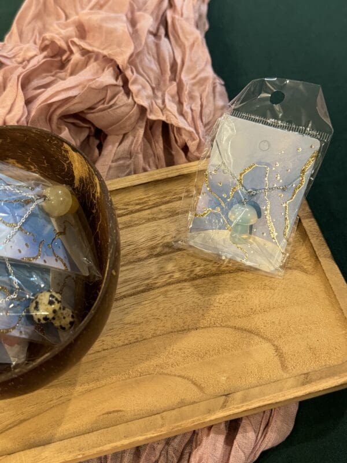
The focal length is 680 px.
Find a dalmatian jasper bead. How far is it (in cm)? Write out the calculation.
Position in the image: (45, 307)
Edges: (34, 320), (57, 293)
Size in pixels = sqrt((57 - 34)**2 + (320 - 293)**2) = 35 px
True size ~ 1.5 cm
Distance = focal length * true size / size in pixels = 680 * 1.5 / 35 = 29.1 cm
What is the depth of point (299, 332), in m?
0.322
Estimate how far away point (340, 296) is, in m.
0.328
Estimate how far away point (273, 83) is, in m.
0.371
